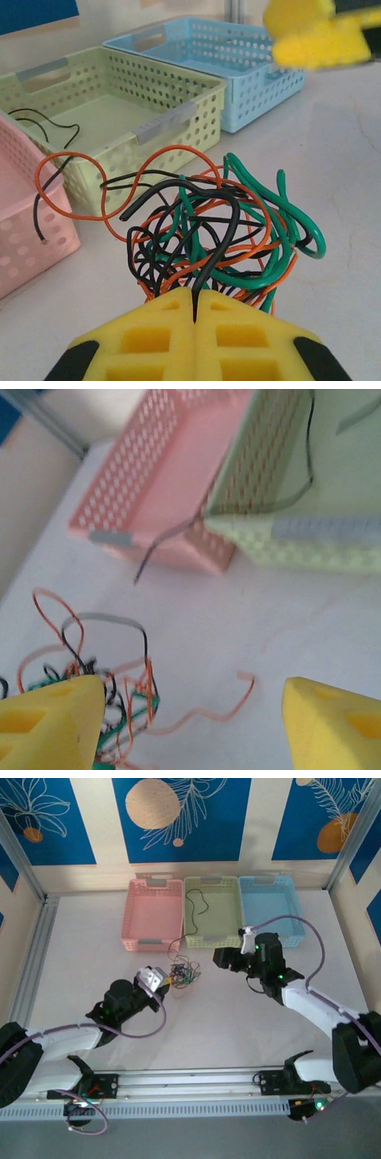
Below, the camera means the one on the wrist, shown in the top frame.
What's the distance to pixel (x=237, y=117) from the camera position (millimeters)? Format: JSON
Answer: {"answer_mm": 408}
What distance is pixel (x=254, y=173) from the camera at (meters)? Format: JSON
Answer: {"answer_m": 0.361}
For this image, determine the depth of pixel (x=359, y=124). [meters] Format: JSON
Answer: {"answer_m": 0.422}
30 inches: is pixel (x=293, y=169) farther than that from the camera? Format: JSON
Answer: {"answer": false}
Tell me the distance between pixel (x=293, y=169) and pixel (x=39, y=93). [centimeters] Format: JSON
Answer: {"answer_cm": 39.4}
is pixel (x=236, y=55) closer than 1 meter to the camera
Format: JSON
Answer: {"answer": true}
